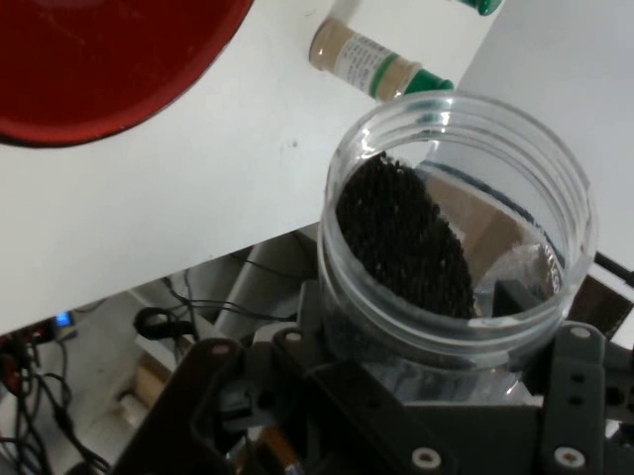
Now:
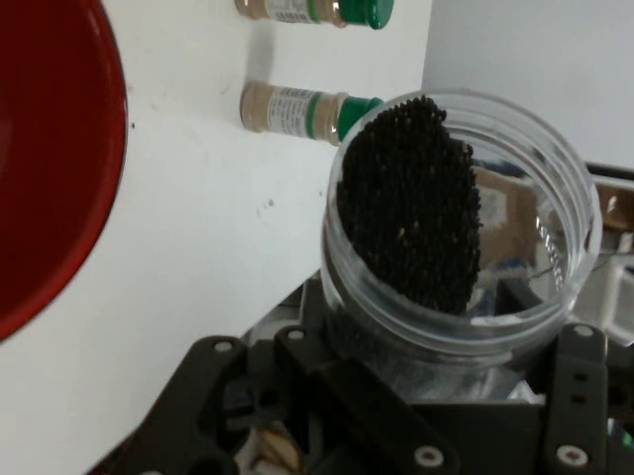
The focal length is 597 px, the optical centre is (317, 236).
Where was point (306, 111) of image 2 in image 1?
[378, 66]
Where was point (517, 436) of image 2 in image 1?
on the gripper
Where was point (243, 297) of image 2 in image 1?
[236, 223]
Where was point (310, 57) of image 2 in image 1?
[385, 21]
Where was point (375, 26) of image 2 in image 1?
[482, 11]
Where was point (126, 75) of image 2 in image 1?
out of view
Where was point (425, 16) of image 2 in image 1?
[481, 34]
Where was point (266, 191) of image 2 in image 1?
[298, 131]
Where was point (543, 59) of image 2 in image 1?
[561, 120]
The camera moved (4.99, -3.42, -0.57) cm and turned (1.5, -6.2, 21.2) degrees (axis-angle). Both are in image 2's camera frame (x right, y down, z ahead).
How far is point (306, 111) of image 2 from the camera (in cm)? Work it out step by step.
In image 1: (378, 66)
Lens distortion: small
With the camera's turn undone = (378, 66) rotated by (-1.5, 6.2, -21.2) degrees = (378, 58)
Disparity in x = 378 - 306 = 72 px
Pixels from centre = 378 - 317 = 61 px
Depth = (focal length · move right - pixels from centre · move ahead) / disparity = (597 · 4.99 - 61 · (-0.57)) / 72 = (2979.03 - (-34.77)) / 72 = 3013.8 / 72 = 41.9 cm
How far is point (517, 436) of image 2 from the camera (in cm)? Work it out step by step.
In image 1: it moves with the camera, so can't triangulate
Depth ≈ 10.8 cm
